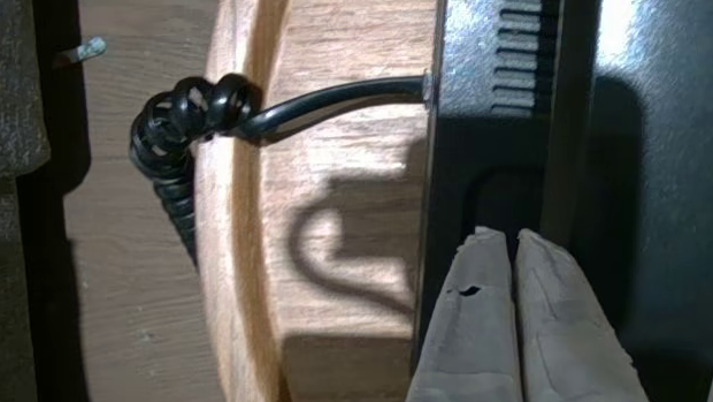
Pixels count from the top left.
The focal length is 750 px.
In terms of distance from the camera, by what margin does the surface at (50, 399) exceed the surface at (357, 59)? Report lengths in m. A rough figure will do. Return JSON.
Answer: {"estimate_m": 0.61}
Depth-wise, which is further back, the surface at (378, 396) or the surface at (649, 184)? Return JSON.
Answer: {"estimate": "surface at (378, 396)"}
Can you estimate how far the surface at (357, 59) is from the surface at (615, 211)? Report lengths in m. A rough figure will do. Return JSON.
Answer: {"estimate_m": 0.09}
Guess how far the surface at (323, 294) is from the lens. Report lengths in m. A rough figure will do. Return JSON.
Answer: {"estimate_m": 0.22}
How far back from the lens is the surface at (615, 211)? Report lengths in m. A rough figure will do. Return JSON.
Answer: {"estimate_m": 0.16}
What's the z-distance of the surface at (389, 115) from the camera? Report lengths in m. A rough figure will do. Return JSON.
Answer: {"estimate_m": 0.21}
